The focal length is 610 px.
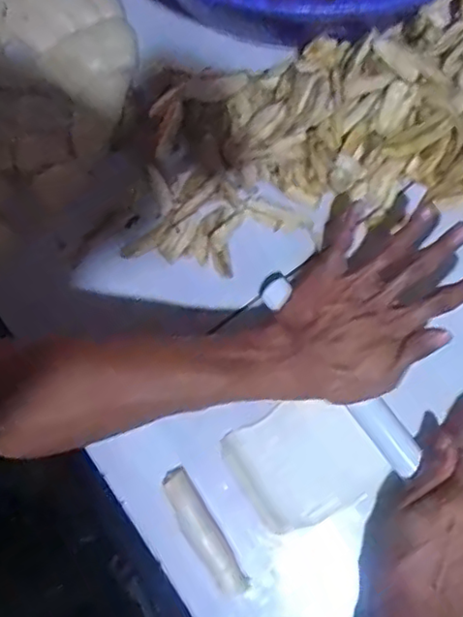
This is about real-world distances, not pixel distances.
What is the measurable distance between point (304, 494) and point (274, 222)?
0.721 ft

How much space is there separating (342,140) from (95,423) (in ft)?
0.938

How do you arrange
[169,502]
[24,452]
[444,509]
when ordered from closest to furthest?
[24,452]
[444,509]
[169,502]

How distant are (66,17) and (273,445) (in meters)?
0.414

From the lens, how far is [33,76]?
0.532 metres

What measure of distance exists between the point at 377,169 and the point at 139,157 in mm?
204

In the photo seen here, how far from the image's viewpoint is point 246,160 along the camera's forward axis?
0.488 meters

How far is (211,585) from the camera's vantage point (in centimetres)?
48.5

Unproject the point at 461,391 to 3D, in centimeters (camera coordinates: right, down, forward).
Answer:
(18.5, 6.6, 49.6)

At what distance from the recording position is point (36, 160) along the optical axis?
536mm

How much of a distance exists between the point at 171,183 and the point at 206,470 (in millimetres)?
238

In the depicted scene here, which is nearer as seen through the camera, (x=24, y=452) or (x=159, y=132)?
(x=24, y=452)

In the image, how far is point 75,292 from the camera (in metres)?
0.516

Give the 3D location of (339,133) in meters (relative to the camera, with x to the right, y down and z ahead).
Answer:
(0.088, -0.142, 0.483)

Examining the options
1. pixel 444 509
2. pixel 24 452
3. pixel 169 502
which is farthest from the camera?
pixel 169 502

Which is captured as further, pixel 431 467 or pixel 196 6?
pixel 196 6

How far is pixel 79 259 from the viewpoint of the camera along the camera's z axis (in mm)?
522

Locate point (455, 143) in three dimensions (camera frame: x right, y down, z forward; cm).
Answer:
(19.0, -13.9, 50.2)

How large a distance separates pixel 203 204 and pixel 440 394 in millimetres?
248

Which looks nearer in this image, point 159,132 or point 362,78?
point 362,78

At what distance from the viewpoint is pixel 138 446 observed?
488 millimetres

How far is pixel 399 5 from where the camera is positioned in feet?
1.270

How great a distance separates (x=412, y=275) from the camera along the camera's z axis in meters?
0.464
